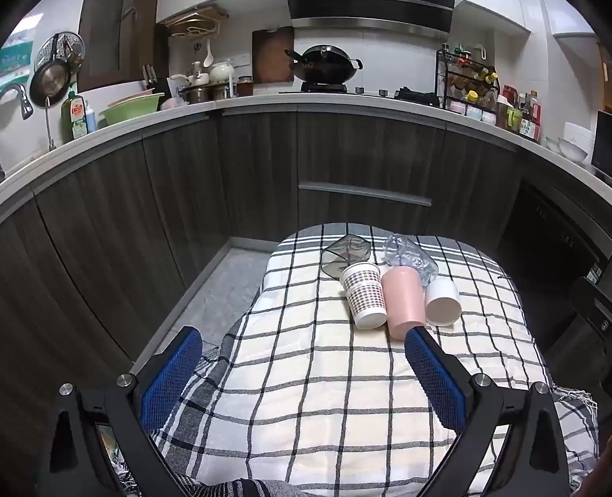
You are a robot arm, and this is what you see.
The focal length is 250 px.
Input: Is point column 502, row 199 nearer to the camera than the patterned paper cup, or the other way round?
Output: The patterned paper cup
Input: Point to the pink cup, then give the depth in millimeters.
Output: column 404, row 301, 352 millimetres
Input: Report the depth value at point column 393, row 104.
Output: ~765 millimetres
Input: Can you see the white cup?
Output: Yes
